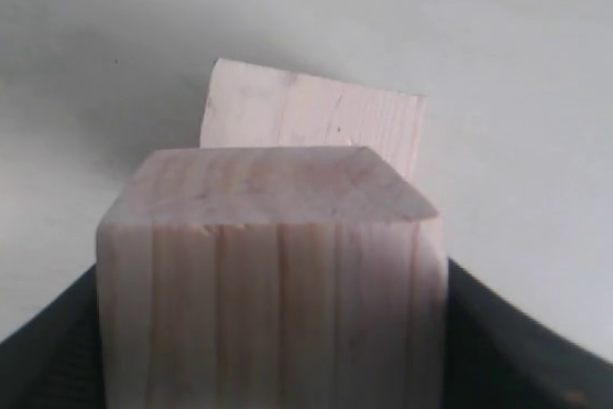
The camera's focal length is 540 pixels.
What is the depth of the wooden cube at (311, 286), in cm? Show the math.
Real span ~ 5.8 cm
Edges: (98, 286), (446, 286)
Apparent span = 446 - 98 = 348 px
Distance from the camera = focal length * real span / apparent span = 540 * 5.8 / 348 = 9.0 cm
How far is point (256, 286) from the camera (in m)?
0.090
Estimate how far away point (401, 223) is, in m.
0.089
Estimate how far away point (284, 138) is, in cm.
19.1
